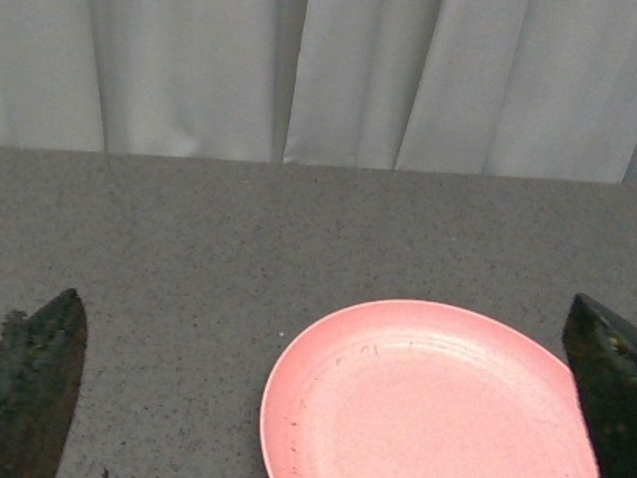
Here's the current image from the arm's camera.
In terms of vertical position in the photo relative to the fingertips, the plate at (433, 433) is further down.
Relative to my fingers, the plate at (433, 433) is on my right.
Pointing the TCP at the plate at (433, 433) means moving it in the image down.
